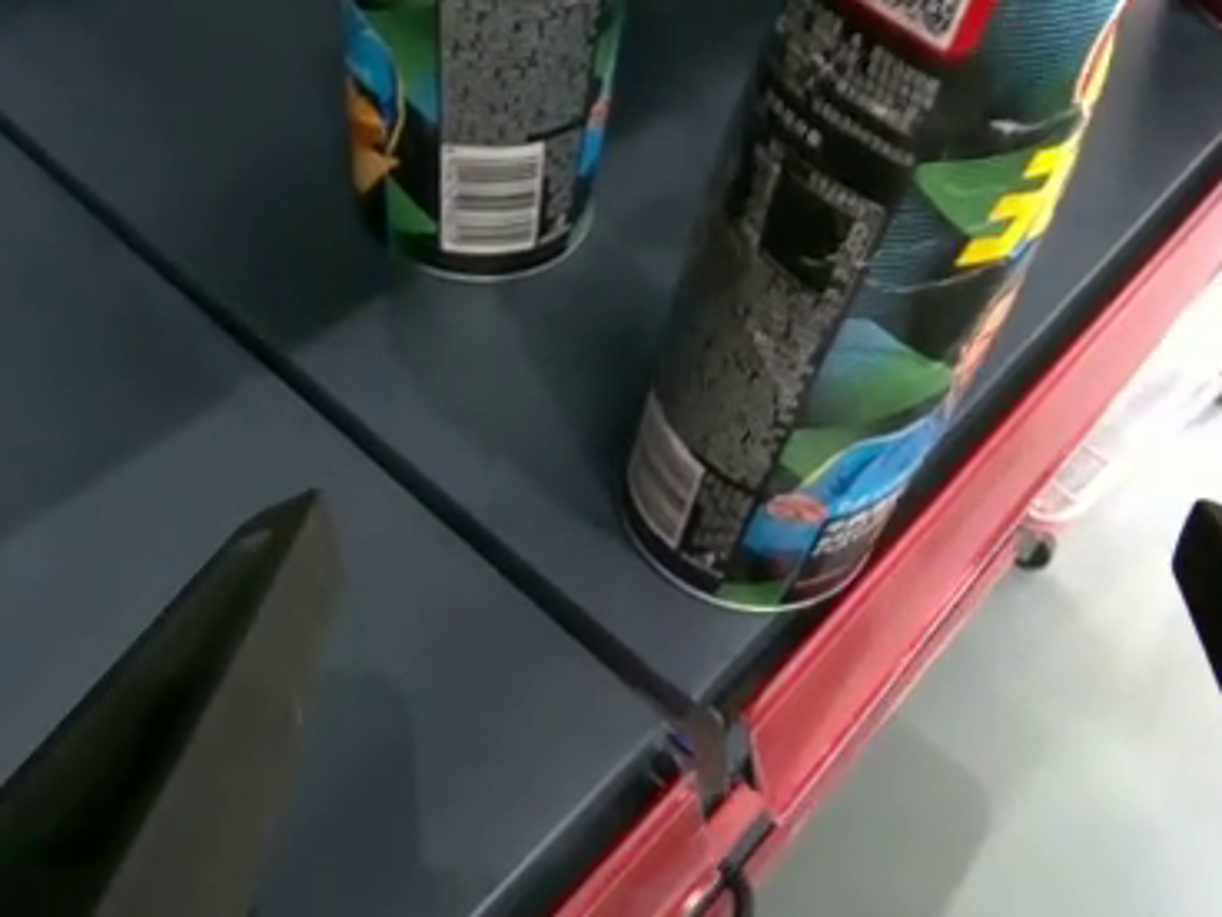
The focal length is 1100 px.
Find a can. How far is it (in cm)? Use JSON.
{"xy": [479, 44], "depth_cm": 24.3}
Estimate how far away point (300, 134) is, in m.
0.320
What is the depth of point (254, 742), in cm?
10.0
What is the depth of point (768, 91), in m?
0.168
